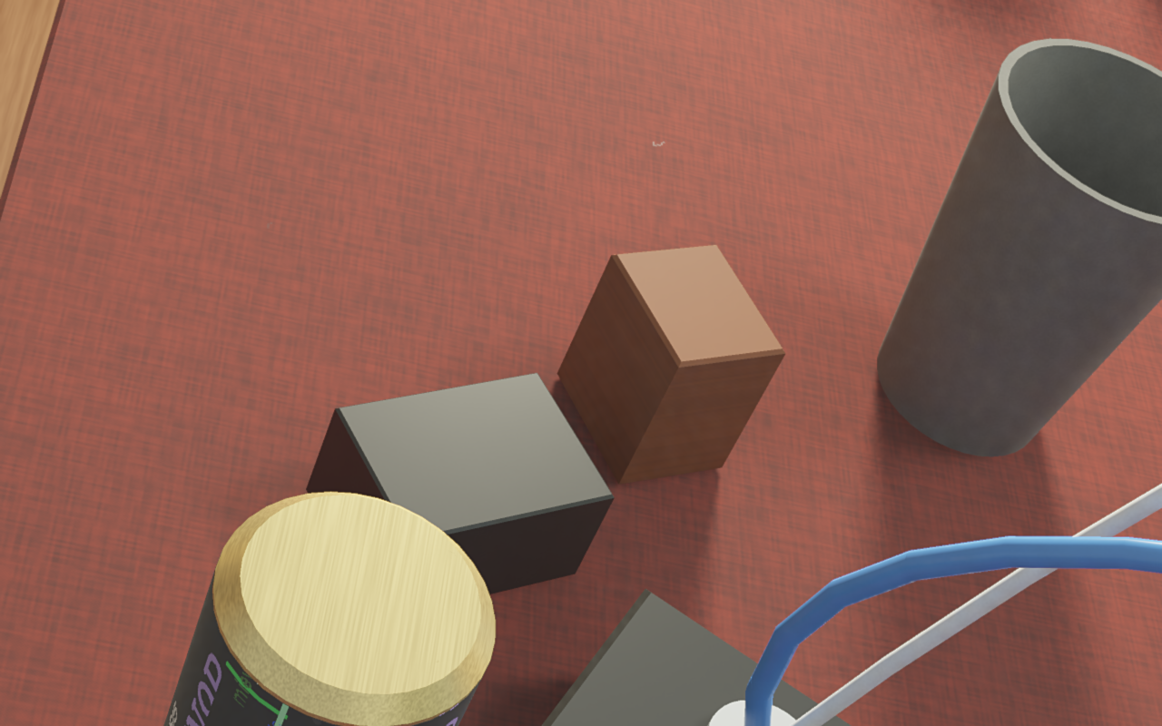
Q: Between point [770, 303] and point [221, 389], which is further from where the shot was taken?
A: Point [770, 303]
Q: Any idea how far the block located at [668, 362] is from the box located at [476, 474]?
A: 0.067 m
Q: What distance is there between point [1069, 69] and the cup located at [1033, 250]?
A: 0.071 m
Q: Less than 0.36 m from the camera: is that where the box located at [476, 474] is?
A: No
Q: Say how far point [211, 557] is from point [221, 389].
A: 0.060 m
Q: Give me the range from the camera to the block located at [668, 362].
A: 0.588 m
